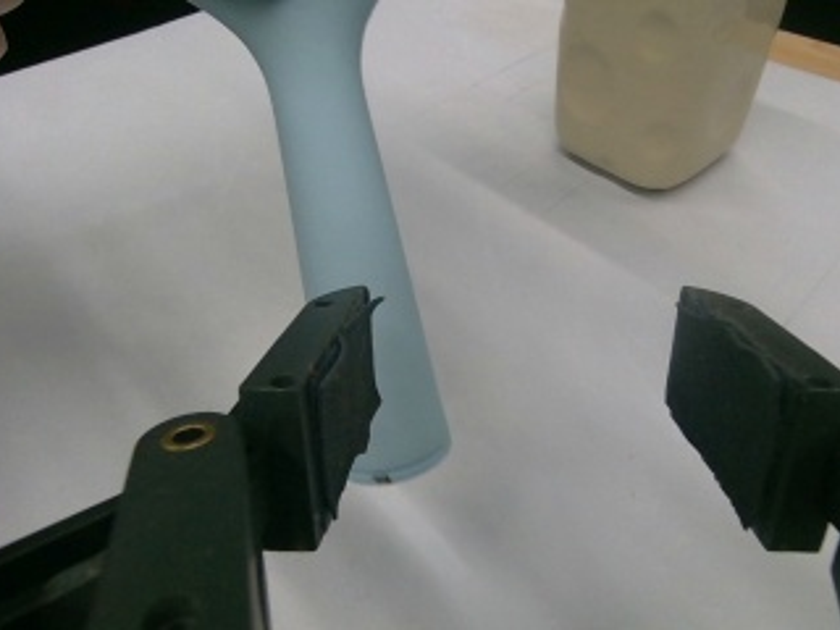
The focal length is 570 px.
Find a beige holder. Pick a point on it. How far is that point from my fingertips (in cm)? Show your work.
Where the fingertips would meet: pixel (521, 348), depth ≈ 11.2 cm
Beige holder: pixel (665, 80), depth ≈ 23.8 cm
Ahead = object depth − fingertip depth = 23.8 − 11.2 = 12.6 cm
Right of the fingertips ≈ 7.0 cm
Down from the fingertips ≈ -10.5 cm
Distance = √(ahead² + right² + down²) = √(12.6² + 7.0² + (-10.5)²) = 17.8 cm
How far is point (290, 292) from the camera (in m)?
0.256
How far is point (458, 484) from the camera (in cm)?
19.3
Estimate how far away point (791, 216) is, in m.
0.275
